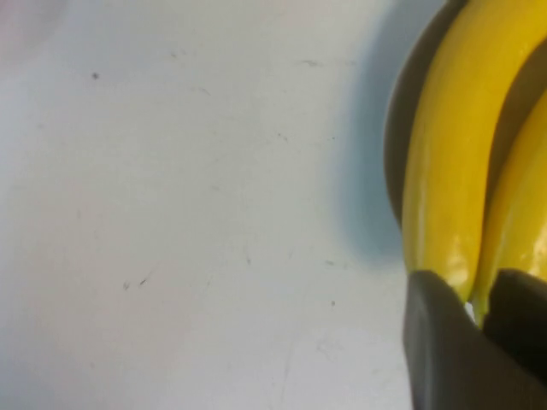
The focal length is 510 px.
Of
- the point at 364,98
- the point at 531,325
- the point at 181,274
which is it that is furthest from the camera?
the point at 181,274

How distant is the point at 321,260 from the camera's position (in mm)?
291

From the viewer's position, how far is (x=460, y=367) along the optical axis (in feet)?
0.257

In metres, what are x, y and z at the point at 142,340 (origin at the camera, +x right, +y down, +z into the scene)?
(-0.076, 0.080, 0.318)

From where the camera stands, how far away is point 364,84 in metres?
0.265

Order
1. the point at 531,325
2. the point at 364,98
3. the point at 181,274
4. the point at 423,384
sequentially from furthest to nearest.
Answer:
the point at 181,274, the point at 364,98, the point at 531,325, the point at 423,384

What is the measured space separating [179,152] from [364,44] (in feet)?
0.373

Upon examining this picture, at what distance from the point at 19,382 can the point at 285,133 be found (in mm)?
237

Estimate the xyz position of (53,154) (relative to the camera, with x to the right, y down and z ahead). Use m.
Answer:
(-0.122, -0.033, 0.298)

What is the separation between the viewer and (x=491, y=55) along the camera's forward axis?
0.213 metres

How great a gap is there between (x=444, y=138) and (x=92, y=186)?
195 millimetres

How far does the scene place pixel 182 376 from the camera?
1.045ft

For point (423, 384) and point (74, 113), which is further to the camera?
point (74, 113)

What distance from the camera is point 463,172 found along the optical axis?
0.690 ft

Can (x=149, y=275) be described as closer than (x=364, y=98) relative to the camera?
No

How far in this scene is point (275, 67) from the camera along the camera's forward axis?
0.881 feet

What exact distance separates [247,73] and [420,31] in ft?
0.292

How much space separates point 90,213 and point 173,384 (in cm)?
11.7

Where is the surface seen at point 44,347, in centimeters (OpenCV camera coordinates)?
(-14.0, 8.6, 32.8)

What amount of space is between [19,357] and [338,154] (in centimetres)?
24.0

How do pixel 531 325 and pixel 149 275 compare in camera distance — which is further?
pixel 149 275

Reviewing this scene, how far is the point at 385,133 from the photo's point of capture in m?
0.266

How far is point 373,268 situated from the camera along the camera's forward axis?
0.943 feet
